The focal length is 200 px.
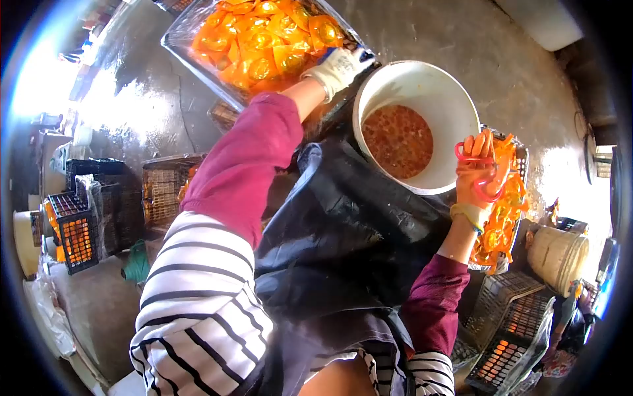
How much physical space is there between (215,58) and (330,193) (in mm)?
419

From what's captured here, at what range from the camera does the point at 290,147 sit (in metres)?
0.272

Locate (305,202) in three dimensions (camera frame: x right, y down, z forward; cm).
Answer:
(-2.1, 1.8, 35.6)

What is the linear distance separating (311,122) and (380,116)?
0.349m

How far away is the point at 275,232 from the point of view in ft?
1.237

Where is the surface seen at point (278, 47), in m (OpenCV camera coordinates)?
(-0.089, -0.327, 0.366)

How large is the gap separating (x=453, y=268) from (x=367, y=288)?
0.620ft

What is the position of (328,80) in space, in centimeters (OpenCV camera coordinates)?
(1.9, -20.0, 32.4)

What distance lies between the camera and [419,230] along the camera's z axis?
31.9 cm

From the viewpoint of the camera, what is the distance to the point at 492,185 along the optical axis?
24.9 centimetres

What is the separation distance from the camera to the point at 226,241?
0.496ft

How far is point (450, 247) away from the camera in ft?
0.910

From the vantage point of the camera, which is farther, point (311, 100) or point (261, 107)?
point (311, 100)

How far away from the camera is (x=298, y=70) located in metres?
0.420

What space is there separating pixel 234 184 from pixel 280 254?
8.71 inches

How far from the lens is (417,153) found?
2.111 ft

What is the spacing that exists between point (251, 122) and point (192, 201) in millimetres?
121

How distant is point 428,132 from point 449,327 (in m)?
0.621

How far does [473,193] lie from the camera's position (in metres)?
0.264
